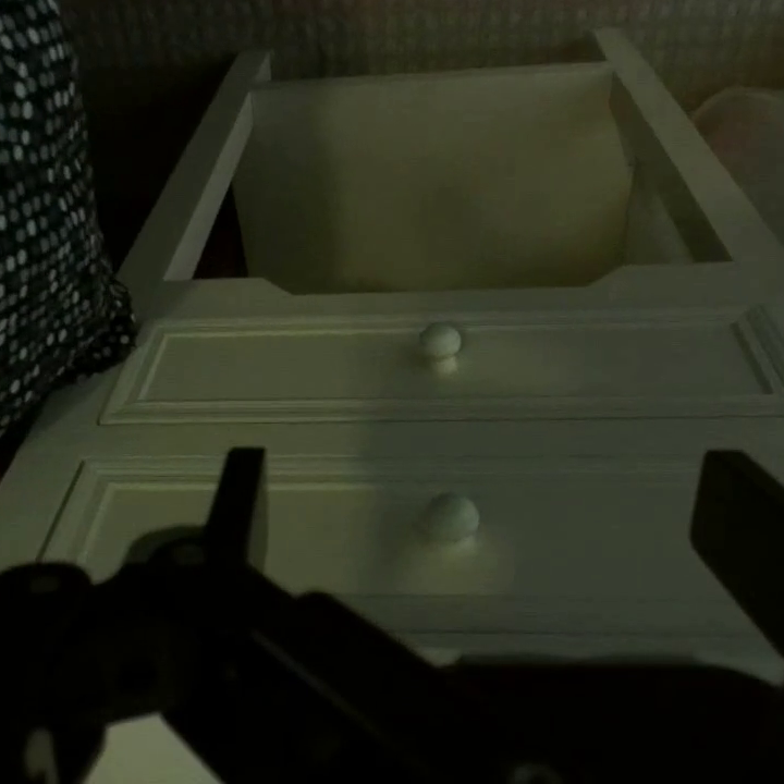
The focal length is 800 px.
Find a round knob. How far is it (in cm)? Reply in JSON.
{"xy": [451, 518], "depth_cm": 27.6}
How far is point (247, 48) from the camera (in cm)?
76.7
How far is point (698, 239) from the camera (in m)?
0.453
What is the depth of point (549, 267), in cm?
75.3
